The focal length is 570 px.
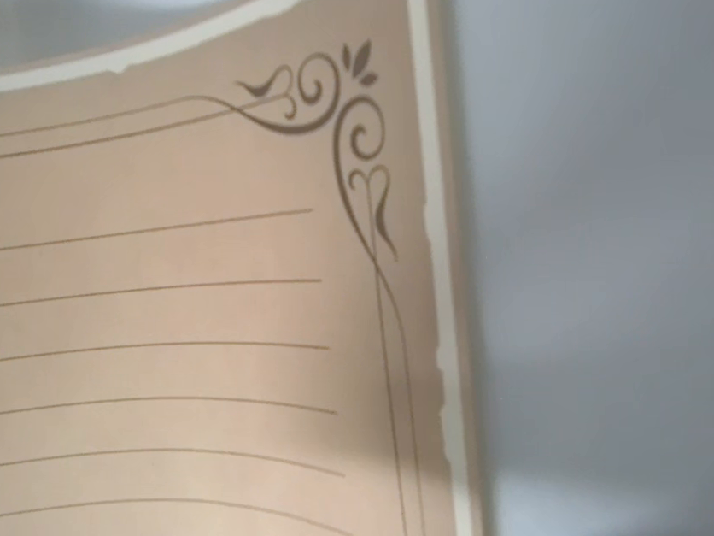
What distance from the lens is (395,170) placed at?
3.55 inches

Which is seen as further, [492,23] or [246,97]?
[246,97]

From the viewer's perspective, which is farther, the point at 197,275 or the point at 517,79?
the point at 197,275

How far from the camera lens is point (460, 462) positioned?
0.09m

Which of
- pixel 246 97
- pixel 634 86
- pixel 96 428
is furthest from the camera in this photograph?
pixel 96 428

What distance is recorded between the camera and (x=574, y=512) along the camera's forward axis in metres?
0.08

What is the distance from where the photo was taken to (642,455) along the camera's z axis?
0.07 m

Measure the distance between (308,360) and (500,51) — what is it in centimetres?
6.0

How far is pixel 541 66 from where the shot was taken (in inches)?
2.90

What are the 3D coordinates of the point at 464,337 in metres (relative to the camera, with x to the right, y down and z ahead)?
(0.016, 0.010, 0.088)

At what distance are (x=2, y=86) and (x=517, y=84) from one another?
106 millimetres

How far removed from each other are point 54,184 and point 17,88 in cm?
2.0

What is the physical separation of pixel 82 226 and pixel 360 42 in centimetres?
7.0

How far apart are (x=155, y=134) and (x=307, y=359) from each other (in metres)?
0.05

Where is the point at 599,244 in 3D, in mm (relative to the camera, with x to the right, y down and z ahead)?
(30, -2, 72)

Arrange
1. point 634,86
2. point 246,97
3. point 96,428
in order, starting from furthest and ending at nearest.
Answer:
1. point 96,428
2. point 246,97
3. point 634,86

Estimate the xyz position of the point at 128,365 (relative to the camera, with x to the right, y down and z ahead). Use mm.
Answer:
(-50, 20, 123)

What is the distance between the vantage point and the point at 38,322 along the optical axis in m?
0.12

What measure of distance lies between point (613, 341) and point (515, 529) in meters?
0.03

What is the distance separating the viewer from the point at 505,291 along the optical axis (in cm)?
8.2

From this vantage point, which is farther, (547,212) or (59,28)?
(59,28)

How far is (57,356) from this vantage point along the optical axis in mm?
125

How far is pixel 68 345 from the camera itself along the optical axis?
4.90 inches
